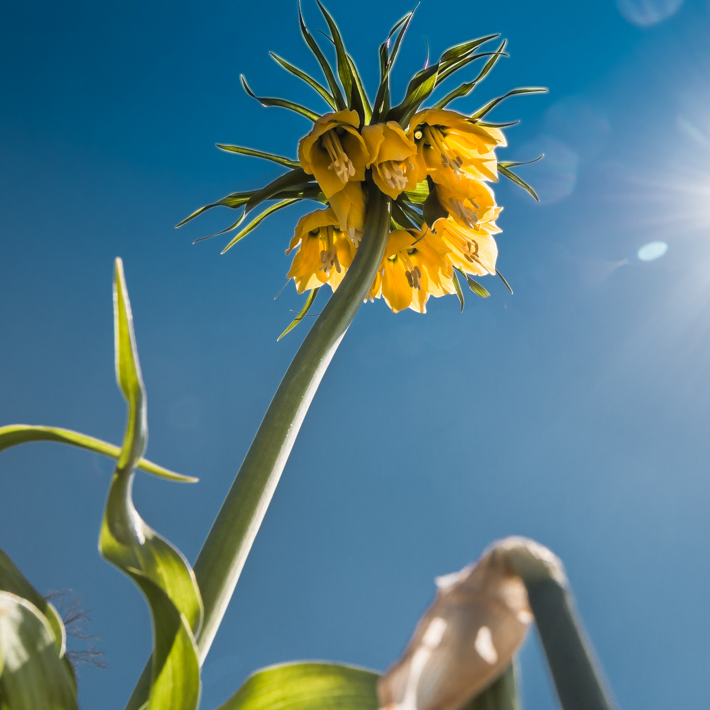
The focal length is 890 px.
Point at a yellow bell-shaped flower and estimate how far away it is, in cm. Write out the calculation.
Location: (456, 145)
Endpoints: (410, 125), (497, 165)
Span in pixels = sqrt((497 - 410)**2 + (165 - 125)**2) = 96 px
Real span ~ 5.0 cm
Depth = focal length * real span / span in pixels = 890 * 5.0 / 96 = 46.4 cm
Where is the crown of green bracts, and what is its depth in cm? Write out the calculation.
Location: (390, 163)
Endpoints: (288, 330), (505, 42)
Span in pixels = sqrt((505 - 288)**2 + (330 - 42)**2) = 361 px
Real span ~ 19.1 cm
Depth = focal length * real span / span in pixels = 890 * 19.1 / 361 = 47.1 cm
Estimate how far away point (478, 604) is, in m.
0.167
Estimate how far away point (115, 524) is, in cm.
21.3
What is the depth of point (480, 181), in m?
0.476
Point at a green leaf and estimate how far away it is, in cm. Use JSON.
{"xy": [340, 56], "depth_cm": 47.3}
